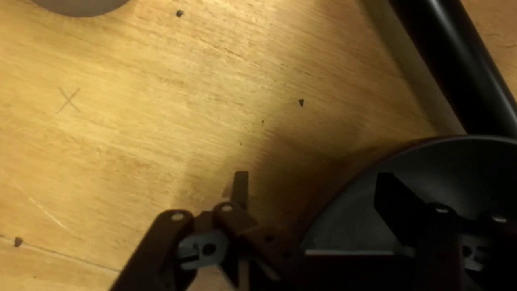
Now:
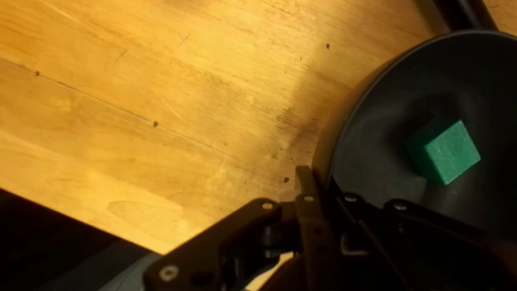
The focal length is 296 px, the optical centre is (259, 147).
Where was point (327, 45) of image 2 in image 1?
[300, 101]
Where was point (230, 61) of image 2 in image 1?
[150, 130]
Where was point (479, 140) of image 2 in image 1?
out of view
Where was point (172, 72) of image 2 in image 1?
[49, 152]
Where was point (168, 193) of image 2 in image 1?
out of view
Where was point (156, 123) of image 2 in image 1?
[18, 240]
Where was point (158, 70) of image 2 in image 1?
[23, 149]
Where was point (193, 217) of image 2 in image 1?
out of view
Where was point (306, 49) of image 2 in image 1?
[270, 107]
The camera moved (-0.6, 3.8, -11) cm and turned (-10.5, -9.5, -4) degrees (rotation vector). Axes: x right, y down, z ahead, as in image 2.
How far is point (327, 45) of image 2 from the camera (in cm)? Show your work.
Match in image 1: (300, 101)
Lens distortion: small
Corrected for the turn = (300, 101) rotated by (10.5, 9.5, 4) degrees = (360, 45)
Parallax in x = 360 - 327 = 33 px
Pixels from centre = 360 - 259 = 101 px
Depth = (focal length * move right - pixels from centre * move ahead) / parallax = (296 * (-0.6) - 101 * (-11)) / 33 = (-177.6 - (-1111)) / 33 = 933.4 / 33 = 28.3 cm
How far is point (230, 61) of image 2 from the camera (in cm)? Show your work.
Match in image 1: (150, 130)
Lens distortion: small
Corrected for the turn = (150, 130) rotated by (10.5, 9.5, 4) degrees = (204, 71)
Parallax in x = 204 - 230 = -26 px
Pixels from centre = 204 - 259 = -55 px
Depth = (focal length * move right - pixels from centre * move ahead) / parallax = (296 * (-0.6) - (-55) * (-11)) / (-26) = (-177.6 - 605) / (-26) = -782.6 / (-26) = 30.1 cm
